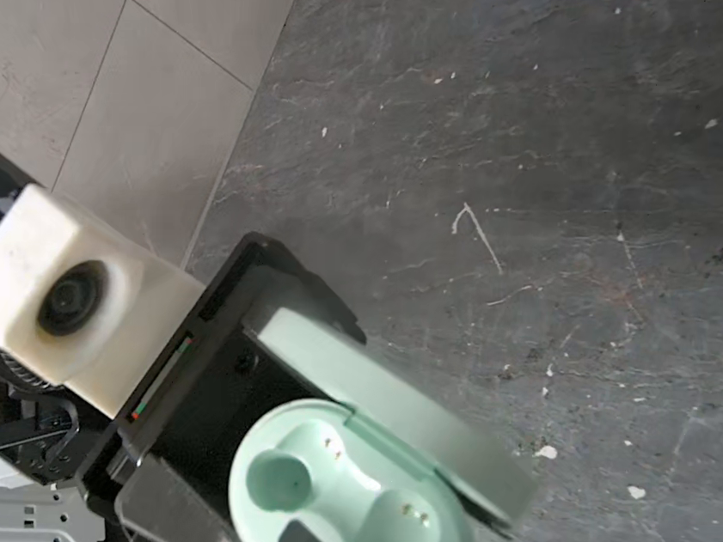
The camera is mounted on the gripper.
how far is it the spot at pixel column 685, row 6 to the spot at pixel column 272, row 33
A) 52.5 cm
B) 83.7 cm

A

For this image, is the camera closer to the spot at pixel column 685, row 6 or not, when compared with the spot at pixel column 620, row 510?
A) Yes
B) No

B

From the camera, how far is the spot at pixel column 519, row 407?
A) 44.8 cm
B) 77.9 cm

A

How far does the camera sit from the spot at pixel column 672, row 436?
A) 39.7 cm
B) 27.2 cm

A

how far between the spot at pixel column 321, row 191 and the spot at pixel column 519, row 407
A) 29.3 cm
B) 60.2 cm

A

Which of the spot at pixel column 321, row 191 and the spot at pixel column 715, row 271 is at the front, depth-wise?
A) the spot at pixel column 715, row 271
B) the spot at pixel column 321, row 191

A

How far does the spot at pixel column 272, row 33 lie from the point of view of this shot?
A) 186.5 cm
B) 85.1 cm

B

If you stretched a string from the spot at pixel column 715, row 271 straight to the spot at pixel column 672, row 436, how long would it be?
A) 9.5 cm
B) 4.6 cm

A

